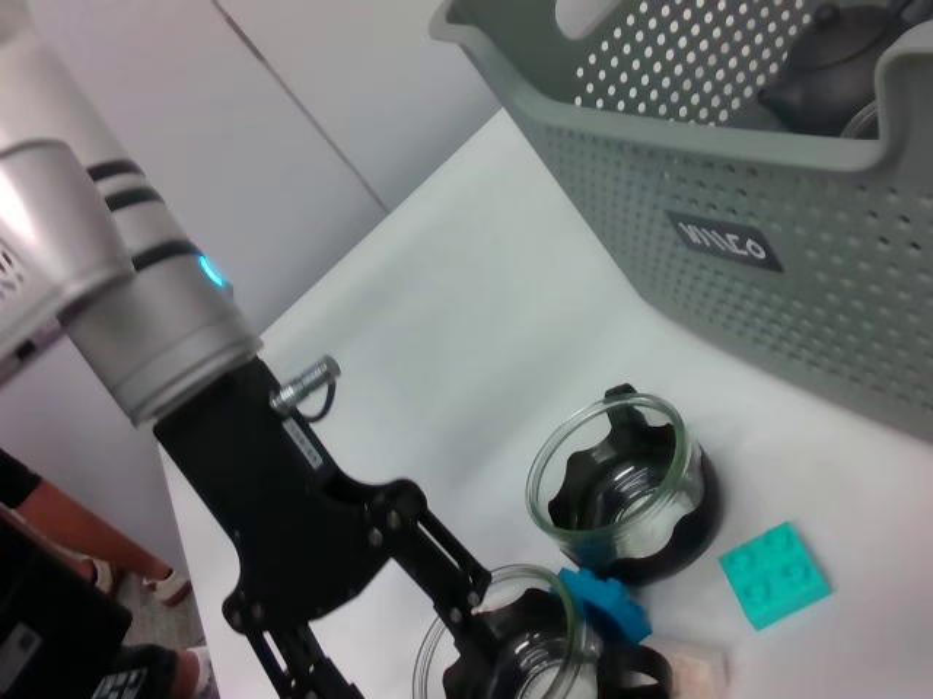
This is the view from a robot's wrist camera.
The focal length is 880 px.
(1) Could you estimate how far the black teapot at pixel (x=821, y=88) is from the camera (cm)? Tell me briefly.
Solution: The black teapot at pixel (x=821, y=88) sits 46.2 centimetres from the camera.
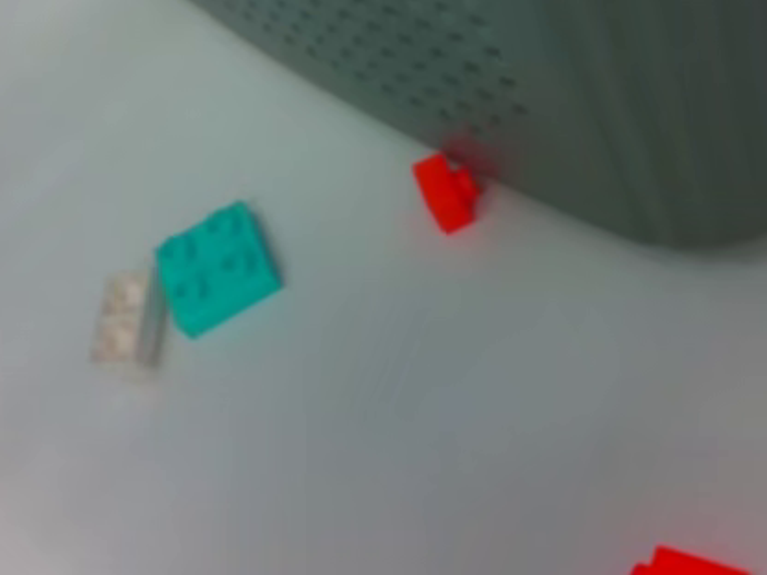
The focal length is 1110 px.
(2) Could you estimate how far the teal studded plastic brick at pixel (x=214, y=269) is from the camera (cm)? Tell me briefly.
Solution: The teal studded plastic brick at pixel (x=214, y=269) sits 32.6 centimetres from the camera.
